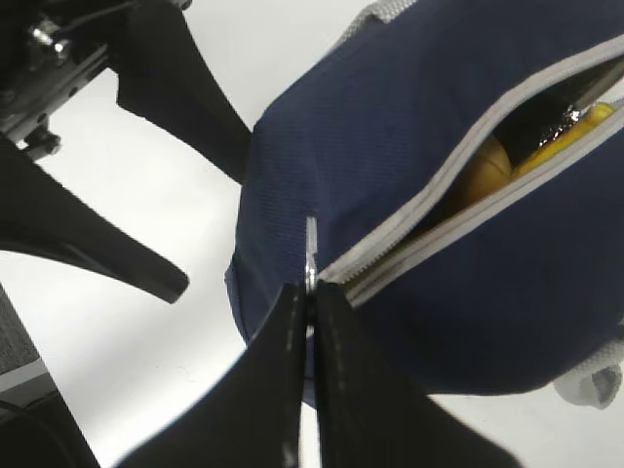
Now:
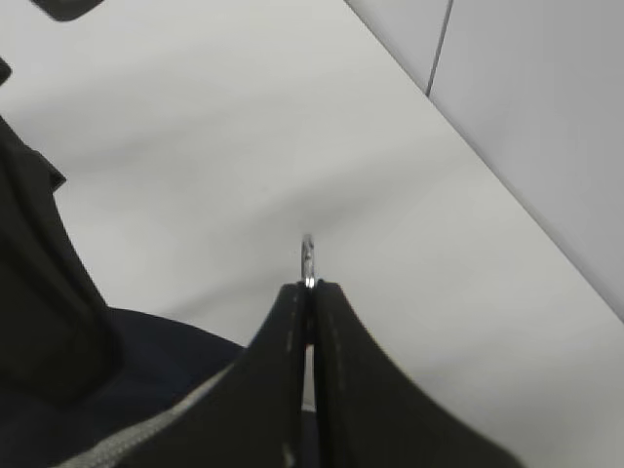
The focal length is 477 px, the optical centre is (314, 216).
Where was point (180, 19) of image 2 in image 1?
out of view
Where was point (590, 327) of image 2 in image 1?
out of view
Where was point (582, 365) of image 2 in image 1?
out of view
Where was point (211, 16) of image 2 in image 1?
out of view
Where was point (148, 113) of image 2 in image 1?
out of view
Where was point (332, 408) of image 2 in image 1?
on the gripper
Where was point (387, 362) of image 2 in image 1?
on the gripper
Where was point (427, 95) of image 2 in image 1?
out of view
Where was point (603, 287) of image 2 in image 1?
out of view
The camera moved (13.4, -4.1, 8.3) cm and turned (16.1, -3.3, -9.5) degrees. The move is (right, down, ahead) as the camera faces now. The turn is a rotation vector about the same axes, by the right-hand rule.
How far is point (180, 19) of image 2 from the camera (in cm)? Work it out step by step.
In image 1: out of view, so can't triangulate
Depth ≈ 58.0 cm
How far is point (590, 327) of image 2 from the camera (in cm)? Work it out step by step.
In image 1: out of view, so can't triangulate
Depth ≈ 33.8 cm
